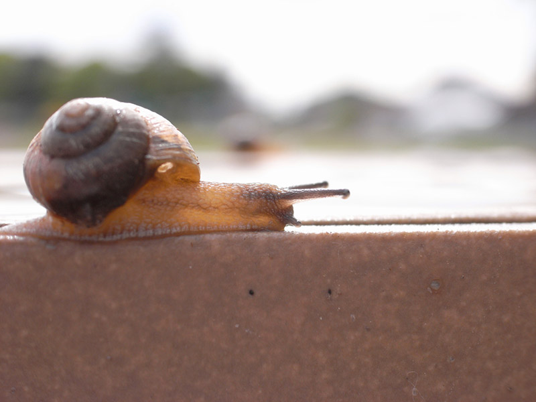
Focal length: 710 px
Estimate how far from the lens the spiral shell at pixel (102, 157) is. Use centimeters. Roughly 7.6 centimeters.
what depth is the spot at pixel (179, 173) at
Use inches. Depth: 3.3 inches.
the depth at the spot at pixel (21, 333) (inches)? I'd say 3.0 inches.
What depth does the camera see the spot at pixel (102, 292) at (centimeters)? It's roughly 7.5 centimeters from the lens.
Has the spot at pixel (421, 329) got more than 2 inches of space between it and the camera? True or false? True.
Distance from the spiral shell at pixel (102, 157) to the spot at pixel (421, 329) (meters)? 0.039 meters or so.
